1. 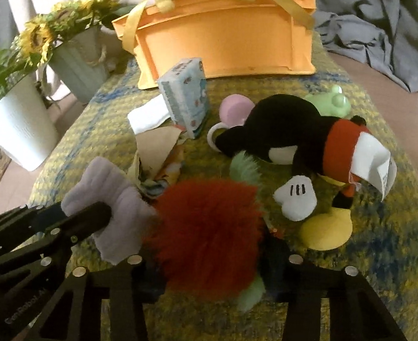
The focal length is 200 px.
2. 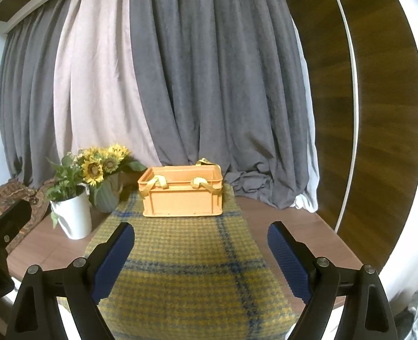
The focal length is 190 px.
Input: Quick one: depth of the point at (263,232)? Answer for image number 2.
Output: Maybe 0.556 m.
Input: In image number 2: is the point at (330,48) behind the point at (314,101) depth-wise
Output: No.
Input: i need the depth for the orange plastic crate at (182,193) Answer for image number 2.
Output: 0.626 m.
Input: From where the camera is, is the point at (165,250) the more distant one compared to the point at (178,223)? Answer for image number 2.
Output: No.
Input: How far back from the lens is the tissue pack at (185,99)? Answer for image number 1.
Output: The tissue pack at (185,99) sits about 0.166 m away.
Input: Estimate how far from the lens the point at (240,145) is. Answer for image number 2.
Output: Looks like 0.776 m.
